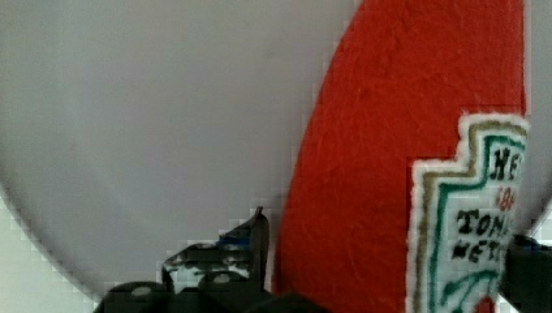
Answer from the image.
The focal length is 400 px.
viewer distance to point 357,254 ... 13.8cm.
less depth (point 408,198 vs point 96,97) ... Point 408,198.
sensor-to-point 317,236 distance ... 14.4cm.
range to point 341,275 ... 14.1cm.
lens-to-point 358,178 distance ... 13.7cm.
